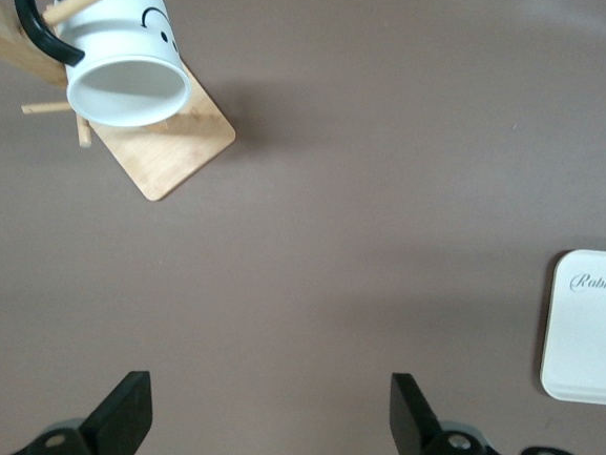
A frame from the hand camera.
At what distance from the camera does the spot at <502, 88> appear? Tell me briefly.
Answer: 58.0 cm from the camera.
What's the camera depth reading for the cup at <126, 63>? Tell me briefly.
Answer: About 30.4 cm.
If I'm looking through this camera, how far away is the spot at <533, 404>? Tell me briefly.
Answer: 59.6 cm, roughly.
